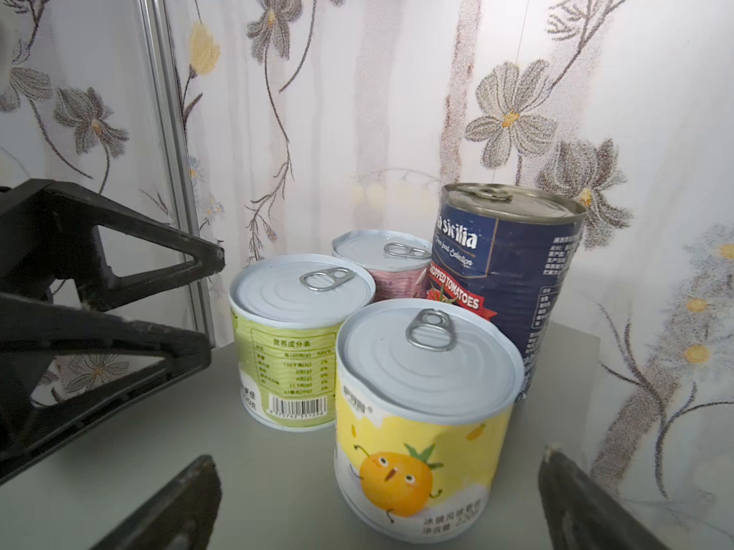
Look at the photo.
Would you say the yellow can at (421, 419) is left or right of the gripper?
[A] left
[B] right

B

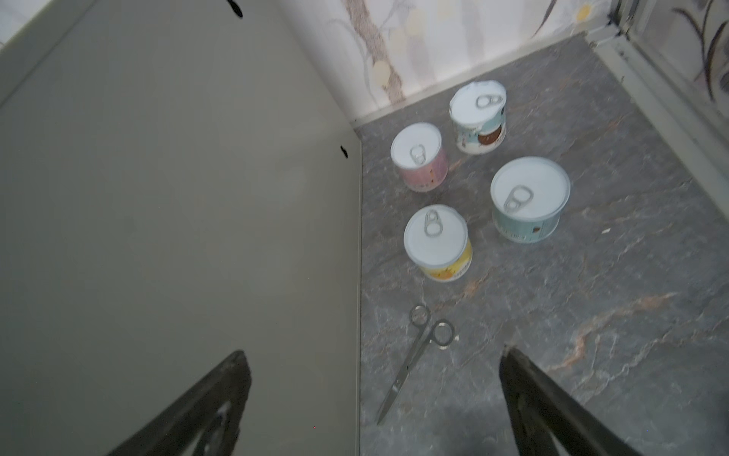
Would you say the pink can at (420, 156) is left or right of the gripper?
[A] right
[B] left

A

